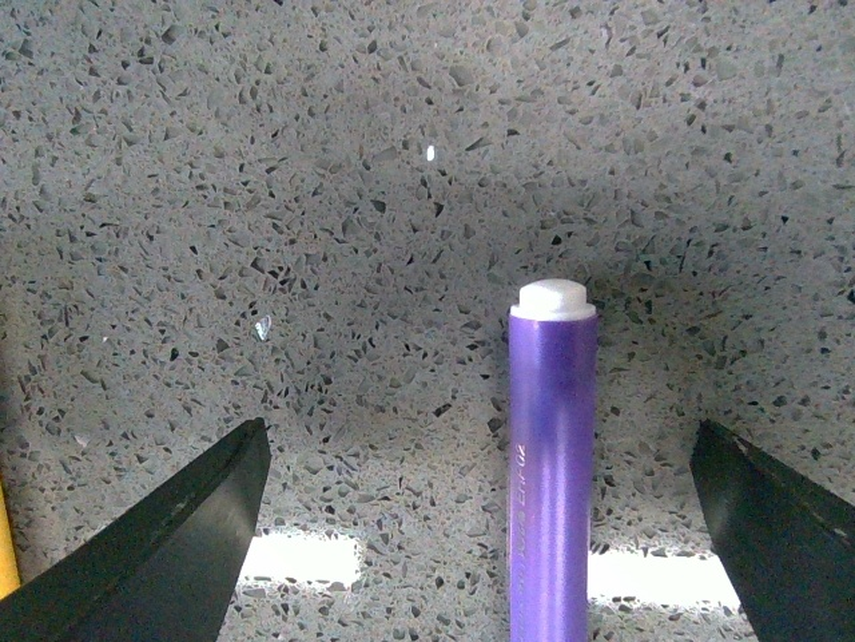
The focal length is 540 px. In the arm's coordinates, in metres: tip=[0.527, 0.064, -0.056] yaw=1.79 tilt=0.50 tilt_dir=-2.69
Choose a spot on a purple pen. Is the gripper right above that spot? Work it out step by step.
Purple pen: at (553, 320)
Going straight down, the gripper lands at: (474, 434)
Gap right in the image ≈ 0.013 m
Gap up in the image ≈ 0.024 m
Image right, in the arm's axes = (cos(yaw), sin(yaw)) = (cos(1.79), sin(1.79)) = (-0.217, 0.976)
Image up, in the arm's axes = (-sin(yaw), cos(yaw)) = (-0.976, -0.217)
Move = gap right * image right + gap up * image up = 0.013 * (-0.217, 0.976) + 0.024 * (-0.976, -0.217) = (-0.026, 0.007) m
New position = tip + move = (0.527, 0.064) + (-0.026, 0.007) = (0.501, 0.071) m
Length of the move = sqrt((-0.026)^2 + 0.007^2) = 0.027 m
Lined up (within 0.02 m)? 0.027 >= 0.02, so no
